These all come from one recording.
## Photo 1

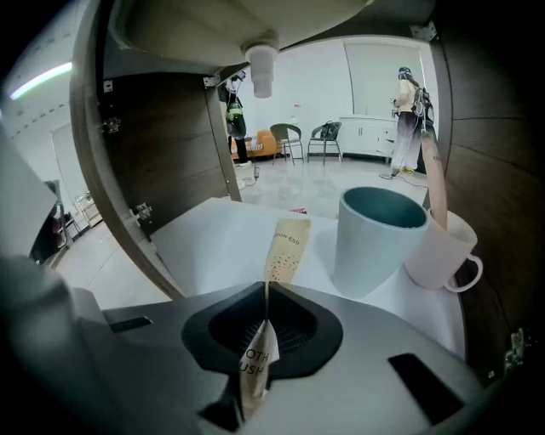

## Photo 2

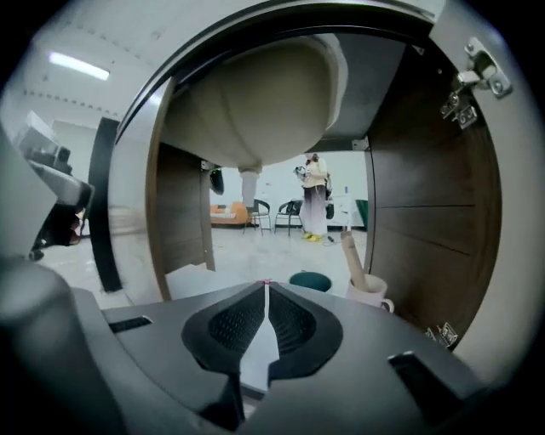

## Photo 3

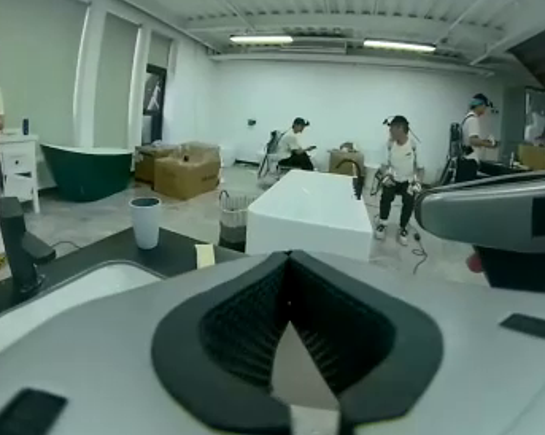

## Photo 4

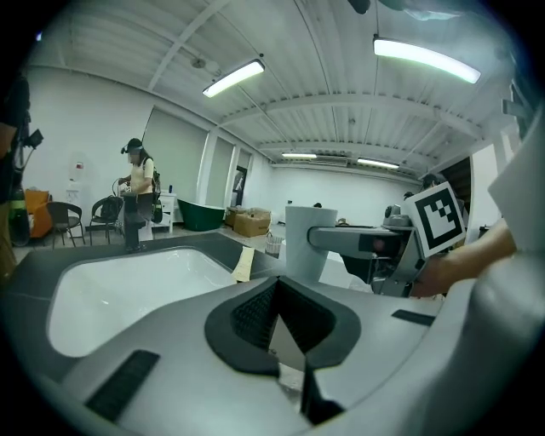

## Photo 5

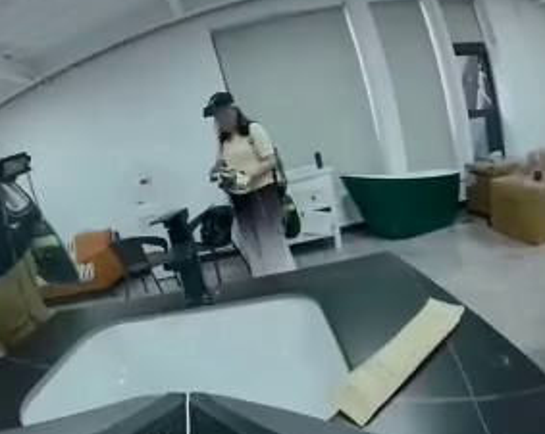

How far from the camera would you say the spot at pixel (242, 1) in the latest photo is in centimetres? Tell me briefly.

Around 289.6 cm.

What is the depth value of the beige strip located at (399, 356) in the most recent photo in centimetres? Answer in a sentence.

The camera is 29.4 cm from the beige strip located at (399, 356) in the most recent photo.

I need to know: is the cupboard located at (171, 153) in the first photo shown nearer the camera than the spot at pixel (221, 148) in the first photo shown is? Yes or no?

yes

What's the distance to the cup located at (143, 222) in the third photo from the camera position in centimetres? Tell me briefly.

59.9 cm or so.

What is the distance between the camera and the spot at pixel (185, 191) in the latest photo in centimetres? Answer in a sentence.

The spot at pixel (185, 191) in the latest photo sits about 312.8 cm away.

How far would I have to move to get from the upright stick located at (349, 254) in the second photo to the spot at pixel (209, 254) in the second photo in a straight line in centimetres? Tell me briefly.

Straight line: 64.3 cm.

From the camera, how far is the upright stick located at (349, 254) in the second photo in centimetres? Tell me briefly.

Roughly 26.1 cm.

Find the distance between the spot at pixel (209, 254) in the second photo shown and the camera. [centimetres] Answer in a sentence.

The camera is 64.5 cm from the spot at pixel (209, 254) in the second photo shown.

